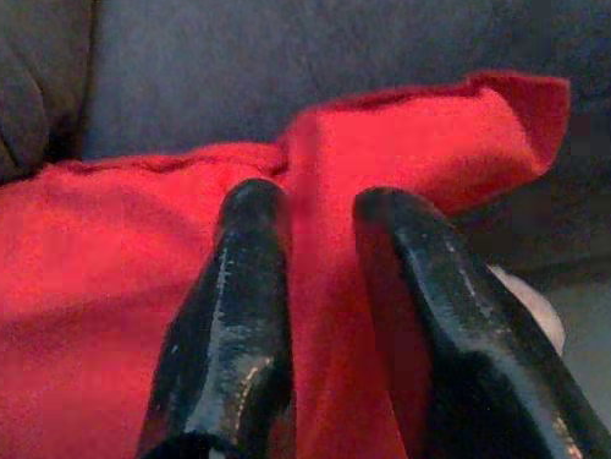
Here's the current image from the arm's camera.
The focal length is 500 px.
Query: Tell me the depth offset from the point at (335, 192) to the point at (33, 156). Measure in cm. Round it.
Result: ~9 centimeters.
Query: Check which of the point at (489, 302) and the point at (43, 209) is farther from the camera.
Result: The point at (43, 209).
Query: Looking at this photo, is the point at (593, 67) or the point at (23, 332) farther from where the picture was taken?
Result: The point at (593, 67).
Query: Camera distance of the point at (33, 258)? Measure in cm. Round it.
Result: ~15 centimeters.
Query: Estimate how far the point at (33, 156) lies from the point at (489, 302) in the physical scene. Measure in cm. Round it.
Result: ~21 centimeters.
